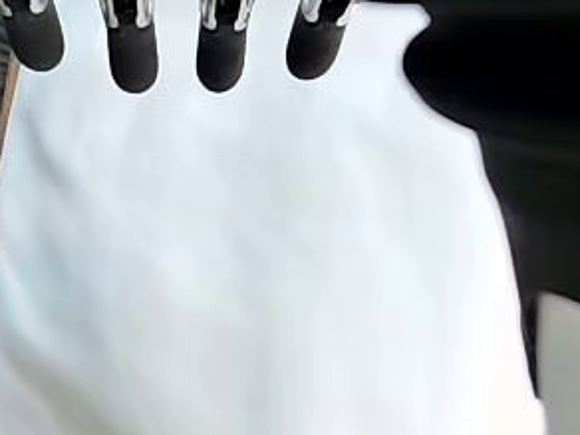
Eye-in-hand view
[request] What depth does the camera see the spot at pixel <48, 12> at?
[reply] Approximately 142 millimetres.
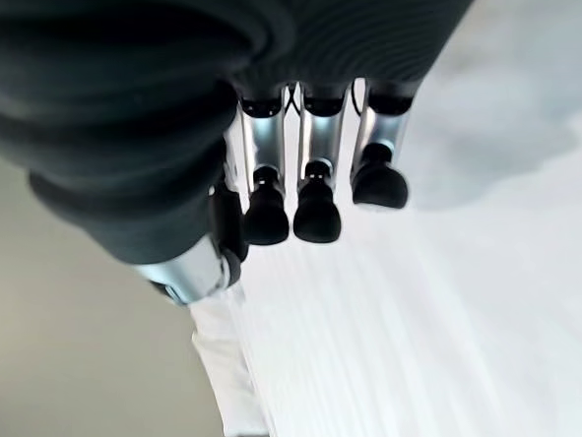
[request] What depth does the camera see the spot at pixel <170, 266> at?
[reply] Approximately 82 millimetres.
